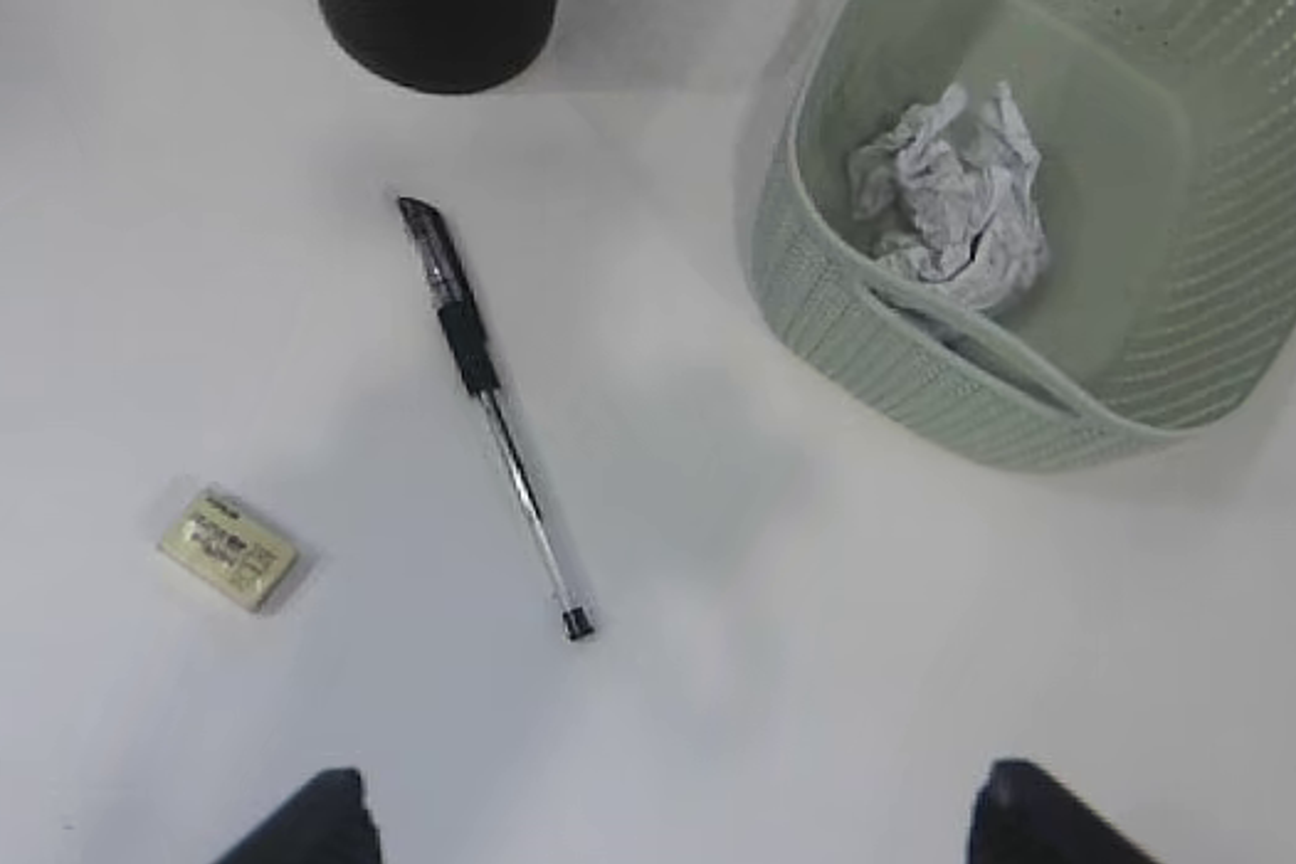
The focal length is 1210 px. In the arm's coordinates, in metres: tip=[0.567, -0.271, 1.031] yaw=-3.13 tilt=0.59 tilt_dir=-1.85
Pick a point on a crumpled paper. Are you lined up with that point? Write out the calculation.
Crumpled paper: pixel (951, 186)
Where the gripper would land: (497, 743)
Gap right in the picture ≈ 0.138 m
Gap up in the picture ≈ 0.173 m
Picture right, in the arm's axes = (cos(yaw), sin(yaw)) = (cos(-3.13), sin(-3.13)) = (-1.000, -0.012)
Picture up, in the arm's axes = (-sin(yaw), cos(yaw)) = (0.012, -1.000)
Move = gap right · picture right + gap up · picture up = 0.138 · (-1.000, -0.012) + 0.173 · (0.012, -1.000) = (-0.136, -0.175) m
Goal = tip + move = (0.567, -0.271) + (-0.136, -0.175) = (0.431, -0.446) m
Length of the move = √((-0.136)² + (-0.175)²) = 0.222 m
Lined up (within 0.02 m)? 0.222 ≥ 0.02, so no
